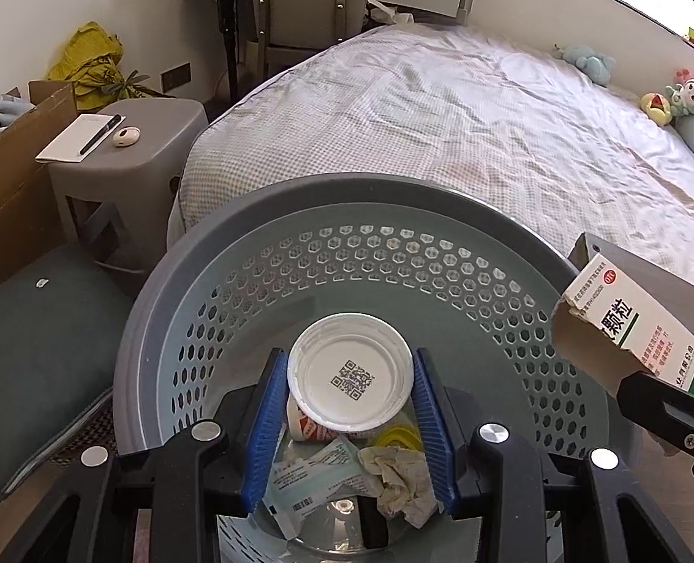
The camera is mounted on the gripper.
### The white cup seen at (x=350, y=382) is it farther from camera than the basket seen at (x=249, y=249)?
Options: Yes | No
No

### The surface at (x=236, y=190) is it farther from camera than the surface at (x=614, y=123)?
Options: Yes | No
No

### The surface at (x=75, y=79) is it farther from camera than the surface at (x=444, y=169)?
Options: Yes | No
Yes

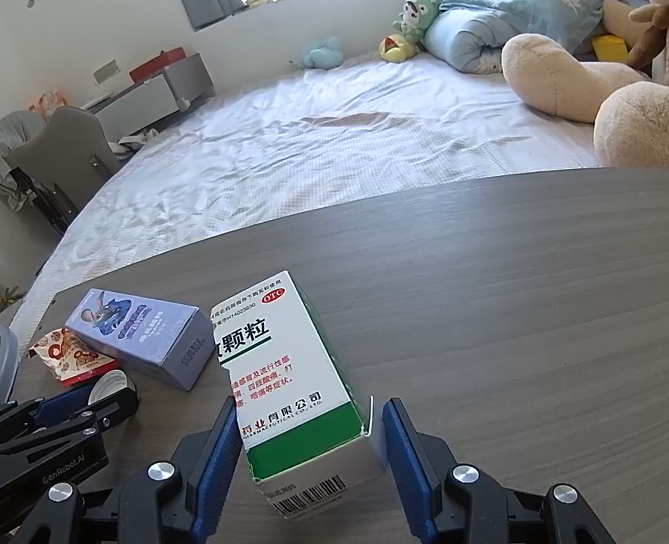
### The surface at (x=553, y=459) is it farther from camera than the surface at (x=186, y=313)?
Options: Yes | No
No

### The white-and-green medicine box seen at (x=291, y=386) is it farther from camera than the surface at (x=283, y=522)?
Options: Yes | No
No

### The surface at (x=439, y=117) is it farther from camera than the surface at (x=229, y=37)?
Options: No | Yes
No

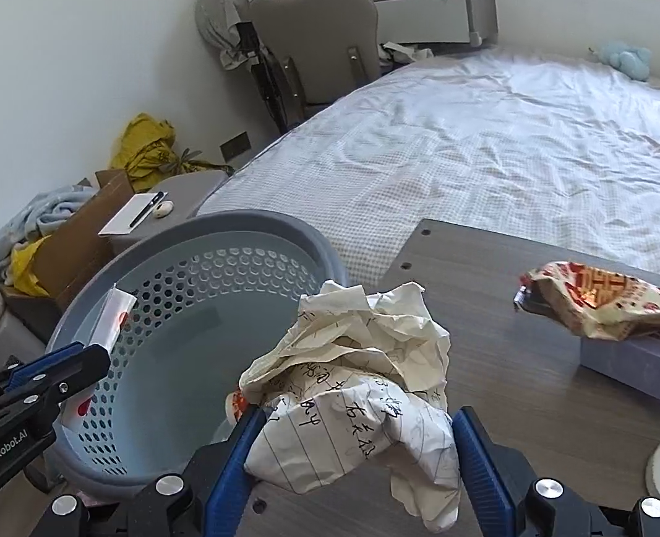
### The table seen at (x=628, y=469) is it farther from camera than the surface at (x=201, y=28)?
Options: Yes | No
No

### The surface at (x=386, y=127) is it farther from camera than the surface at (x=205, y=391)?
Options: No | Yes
Yes

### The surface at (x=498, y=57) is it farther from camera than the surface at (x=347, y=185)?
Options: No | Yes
Yes

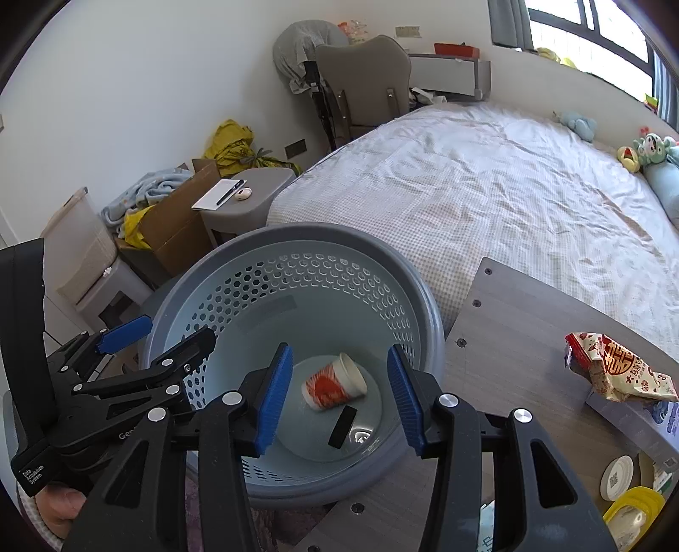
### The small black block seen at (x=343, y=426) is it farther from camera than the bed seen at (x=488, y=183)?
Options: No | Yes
No

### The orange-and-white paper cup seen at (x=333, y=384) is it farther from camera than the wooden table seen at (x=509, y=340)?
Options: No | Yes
Yes

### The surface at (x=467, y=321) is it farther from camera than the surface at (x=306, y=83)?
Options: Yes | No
No

